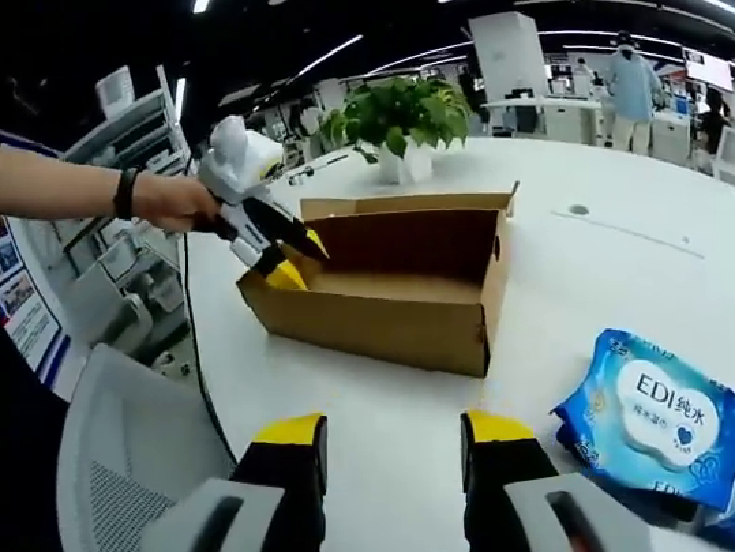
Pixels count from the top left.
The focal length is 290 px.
(1) Looking at this photo, what's the depth of the spot at pixel [263, 175]? [m]
Solution: around 0.27 m
(2) Can you tell how far the spot at pixel [239, 85] is from the camera? [m]
Solution: around 4.14 m
(3) How far apart, point to point, are the spot at pixel [495, 77] and the white table at [610, 284]? [m]
Solution: around 5.58 m
(4) Give an estimate of the distance between the spot at pixel [239, 85] and the spot at pixel [349, 225]. [m]
Solution: around 5.69 m
(5) How much distance separates the camera from the white table at [610, 284]? [m]
Solution: around 0.25 m
(6) What distance separates the spot at pixel [182, 119] from the spot at pixel [480, 89]? [m]
Solution: around 5.69 m
